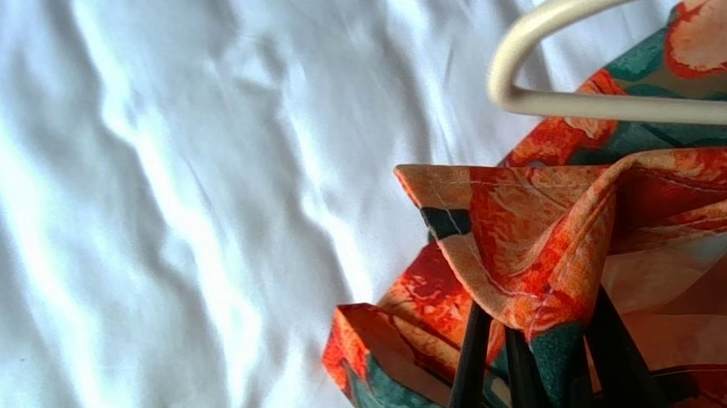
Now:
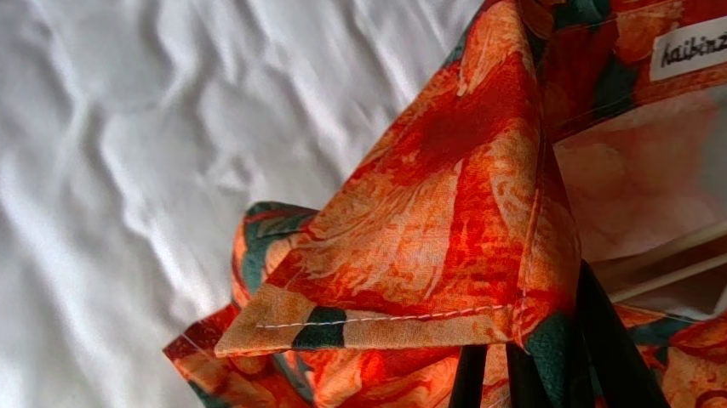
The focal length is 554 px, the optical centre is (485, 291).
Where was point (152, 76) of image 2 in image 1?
out of view
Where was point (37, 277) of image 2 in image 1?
out of view
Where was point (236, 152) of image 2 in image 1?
[267, 29]
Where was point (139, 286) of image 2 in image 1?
[118, 214]
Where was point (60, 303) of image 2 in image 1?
[9, 228]
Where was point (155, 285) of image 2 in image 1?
[141, 215]
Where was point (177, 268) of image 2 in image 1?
[172, 194]
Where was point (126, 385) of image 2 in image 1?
[95, 352]
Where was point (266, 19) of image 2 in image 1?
out of view
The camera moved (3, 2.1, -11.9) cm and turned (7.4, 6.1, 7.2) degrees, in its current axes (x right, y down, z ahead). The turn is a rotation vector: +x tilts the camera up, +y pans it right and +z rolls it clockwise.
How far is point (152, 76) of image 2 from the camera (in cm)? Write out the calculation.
In image 1: out of view, so can't triangulate
Depth by eye ≈ 35.0 cm
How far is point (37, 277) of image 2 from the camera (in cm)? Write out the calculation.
In image 1: out of view, so can't triangulate
Depth by eye ≈ 32.5 cm
